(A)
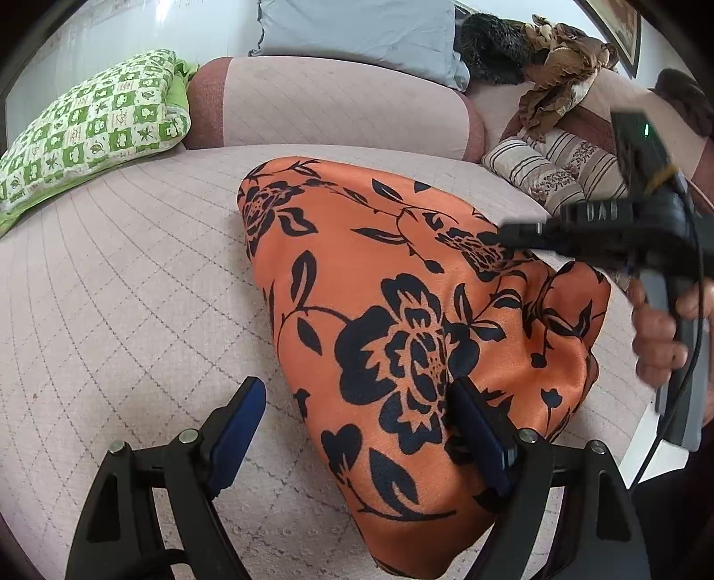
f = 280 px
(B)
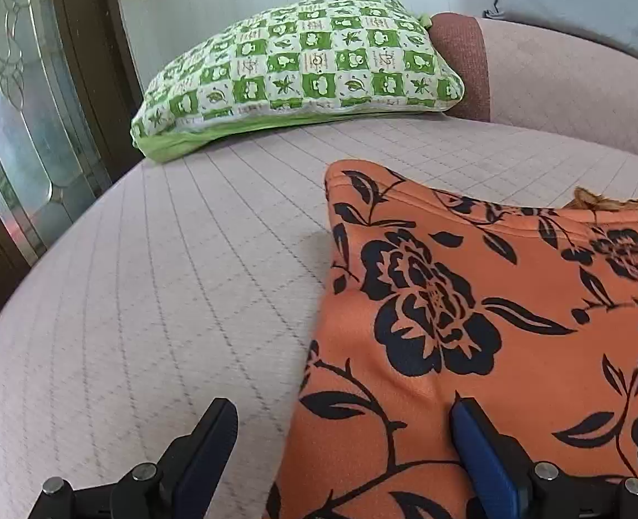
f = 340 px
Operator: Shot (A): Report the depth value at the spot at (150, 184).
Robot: Its depth is about 285 millimeters.
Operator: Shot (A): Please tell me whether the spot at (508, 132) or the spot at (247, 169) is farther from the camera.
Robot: The spot at (508, 132), I'd say.
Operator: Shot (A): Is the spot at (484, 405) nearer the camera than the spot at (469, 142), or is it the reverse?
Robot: the spot at (484, 405)
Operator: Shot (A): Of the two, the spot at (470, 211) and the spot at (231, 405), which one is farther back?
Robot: The spot at (470, 211) is farther.
